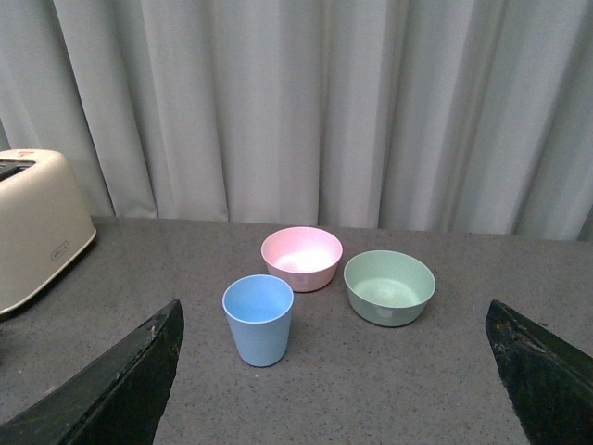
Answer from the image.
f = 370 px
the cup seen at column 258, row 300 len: 4.1 inches
